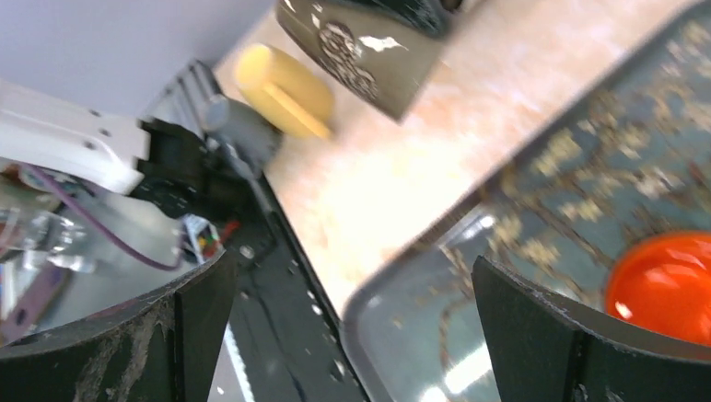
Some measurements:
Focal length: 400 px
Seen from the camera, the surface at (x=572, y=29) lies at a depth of 37.7 cm.
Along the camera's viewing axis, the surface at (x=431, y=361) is 34.2 cm out.
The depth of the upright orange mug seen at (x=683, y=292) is 26.6 cm.
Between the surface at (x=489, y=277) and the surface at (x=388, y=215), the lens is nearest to the surface at (x=489, y=277).
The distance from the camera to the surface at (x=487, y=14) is 43.1 cm.
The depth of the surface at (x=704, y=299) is 25.9 cm.
